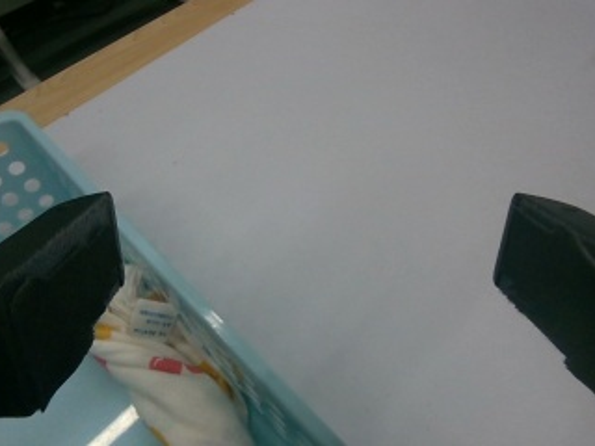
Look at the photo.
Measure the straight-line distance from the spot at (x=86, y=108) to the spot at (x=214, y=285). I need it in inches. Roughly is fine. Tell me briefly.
Roughly 9 inches.
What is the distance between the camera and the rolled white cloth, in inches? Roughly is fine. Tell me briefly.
7 inches.
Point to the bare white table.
(x=370, y=158)
